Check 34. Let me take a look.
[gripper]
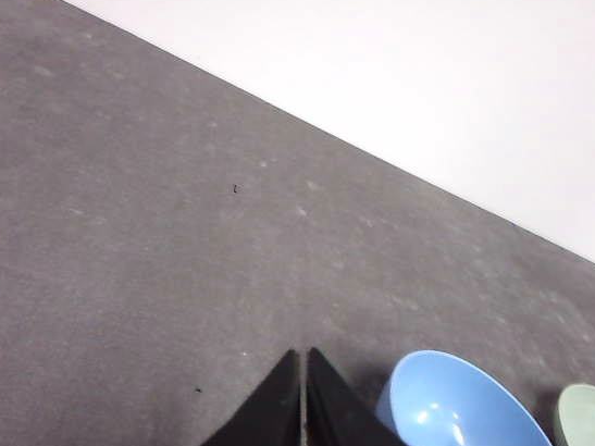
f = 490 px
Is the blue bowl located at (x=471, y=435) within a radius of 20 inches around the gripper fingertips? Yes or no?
Yes.
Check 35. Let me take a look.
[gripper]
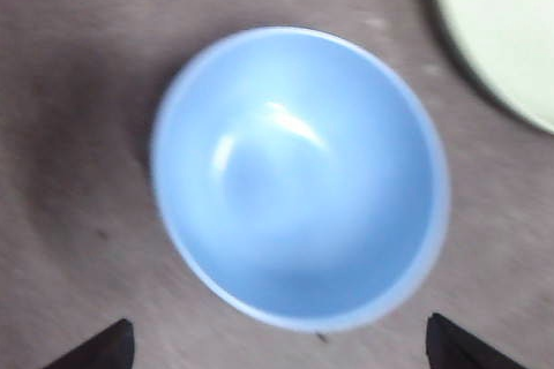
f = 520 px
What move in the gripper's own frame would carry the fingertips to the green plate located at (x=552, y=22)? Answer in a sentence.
Relative to the gripper's fingertips, the green plate located at (x=552, y=22) is positioned 7.1 inches to the right, 2.5 inches up and 10.6 inches forward.
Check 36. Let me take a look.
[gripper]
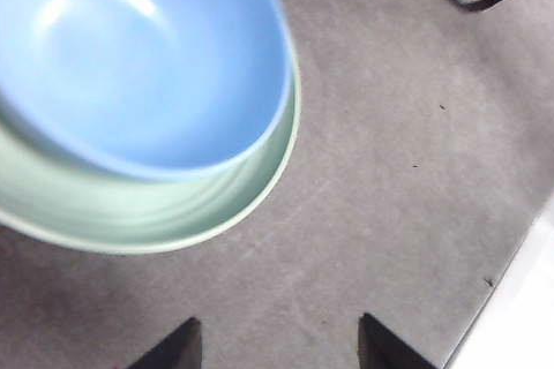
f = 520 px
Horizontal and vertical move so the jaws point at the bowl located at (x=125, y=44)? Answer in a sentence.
In the wrist camera view, aligning the jaws with the bowl located at (x=125, y=44) takes a move of 3.3 inches to the left and 2.1 inches up.
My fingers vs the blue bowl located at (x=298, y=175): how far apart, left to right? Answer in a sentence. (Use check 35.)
Measured left/right from the fingertips, the blue bowl located at (x=298, y=175) sits 0.3 inches to the right.
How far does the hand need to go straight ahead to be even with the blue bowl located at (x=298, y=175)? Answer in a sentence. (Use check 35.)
Moving straight along its axis, the tool tip reaches the level of the blue bowl located at (x=298, y=175) after 6.6 inches.
